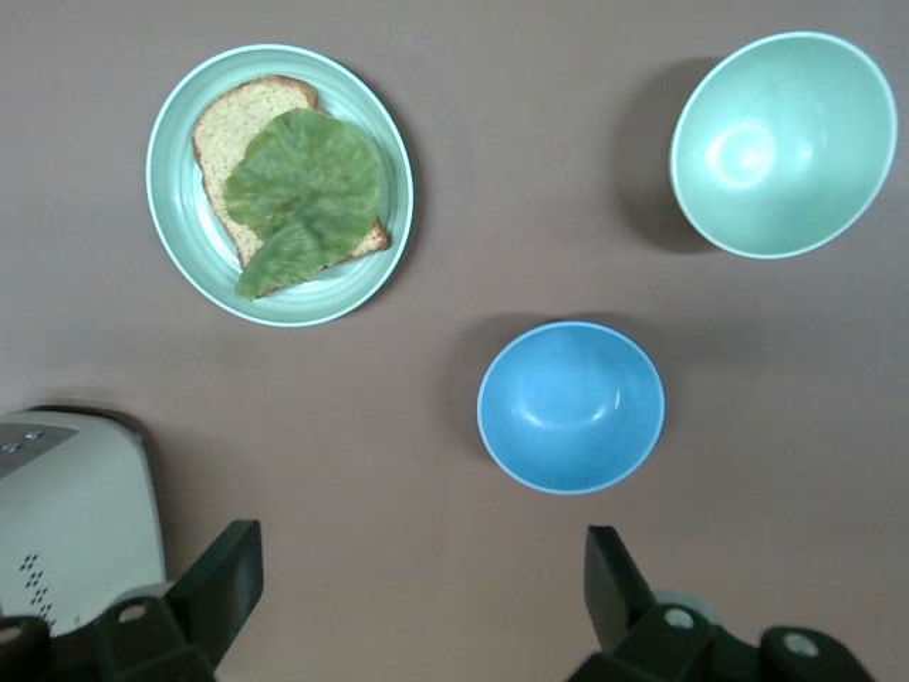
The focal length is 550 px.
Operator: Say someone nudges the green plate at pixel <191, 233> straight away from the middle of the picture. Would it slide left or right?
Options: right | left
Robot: left
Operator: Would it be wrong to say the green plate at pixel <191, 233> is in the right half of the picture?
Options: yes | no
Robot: yes
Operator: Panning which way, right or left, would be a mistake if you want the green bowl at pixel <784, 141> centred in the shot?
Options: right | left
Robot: left
